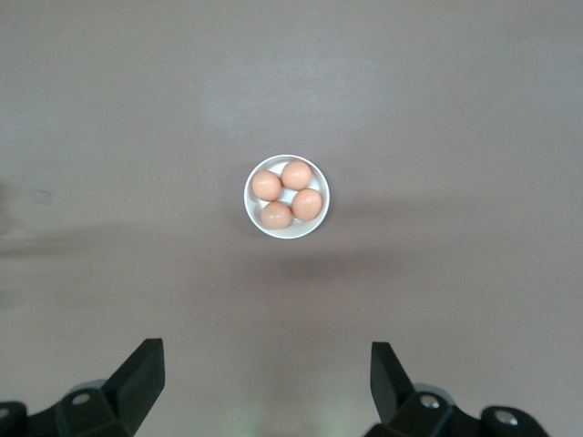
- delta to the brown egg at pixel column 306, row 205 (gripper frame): 32 mm to the right, 42 mm up, 333 mm forward.
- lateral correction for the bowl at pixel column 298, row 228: Right.
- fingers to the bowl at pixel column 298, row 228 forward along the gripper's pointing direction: 353 mm.
